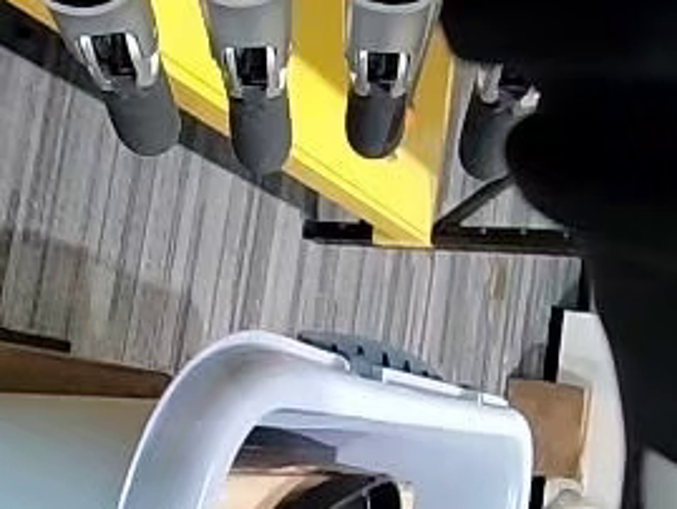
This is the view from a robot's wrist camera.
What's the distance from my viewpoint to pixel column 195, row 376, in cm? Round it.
25 cm
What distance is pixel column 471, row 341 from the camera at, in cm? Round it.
154 cm
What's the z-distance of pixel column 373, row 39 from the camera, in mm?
158 mm
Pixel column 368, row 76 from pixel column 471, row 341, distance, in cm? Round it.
140 cm
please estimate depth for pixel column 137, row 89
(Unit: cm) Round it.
16 cm
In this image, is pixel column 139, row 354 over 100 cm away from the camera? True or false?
False
